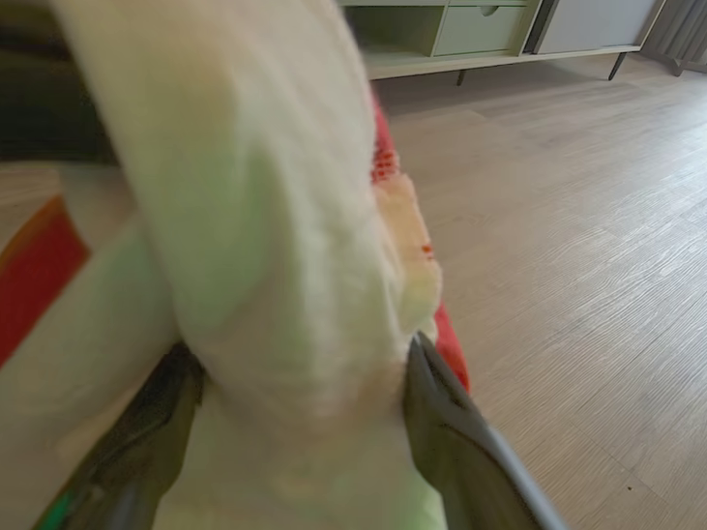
Input: Depth of the low cabinet located at [500, 7] from the viewer?
Output: 5.0 feet
Input: Which is at a greater distance from the camera, pixel [477, 247] or pixel [438, 22]?
Output: pixel [438, 22]
Input: Give me the depth of pixel [687, 103].
Output: 7.7 feet
Input: How far off is pixel [608, 66] from the low cabinet located at [500, 7]?
Output: 4.6 feet
Input: pixel [370, 37] or pixel [608, 66] nearer to camera
Output: pixel [370, 37]
Input: Give me the depth of pixel [639, 294].
Output: 3.4 feet
